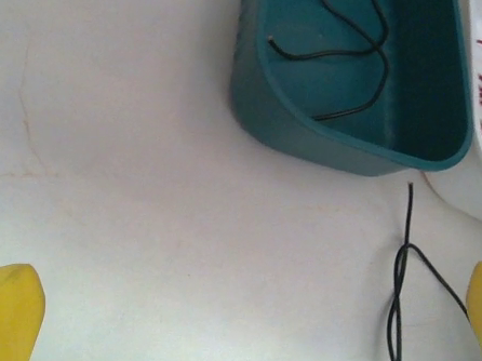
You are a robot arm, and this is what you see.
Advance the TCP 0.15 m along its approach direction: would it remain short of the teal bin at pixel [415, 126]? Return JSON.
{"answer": true}
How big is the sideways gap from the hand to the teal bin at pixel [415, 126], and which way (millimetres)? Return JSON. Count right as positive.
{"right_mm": 121}
